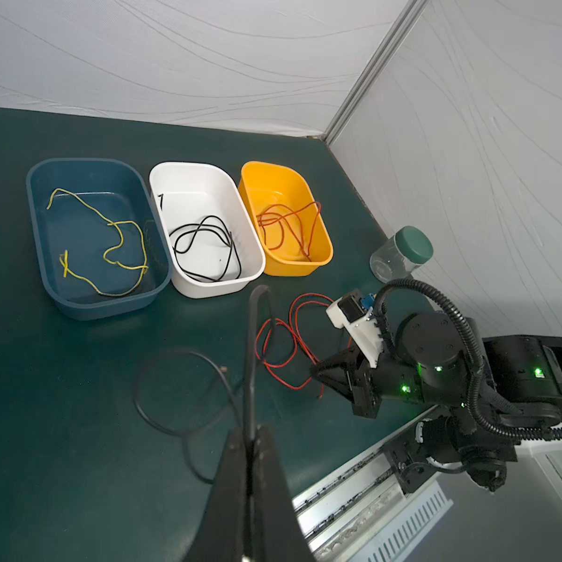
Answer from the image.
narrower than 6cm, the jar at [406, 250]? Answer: no
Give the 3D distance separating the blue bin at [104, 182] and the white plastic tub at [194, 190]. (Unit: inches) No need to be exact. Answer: Best guess: 7in.
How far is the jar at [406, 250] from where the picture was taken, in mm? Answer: Somewhere near 652mm.
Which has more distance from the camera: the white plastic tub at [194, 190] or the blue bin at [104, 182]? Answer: The more distant is the white plastic tub.
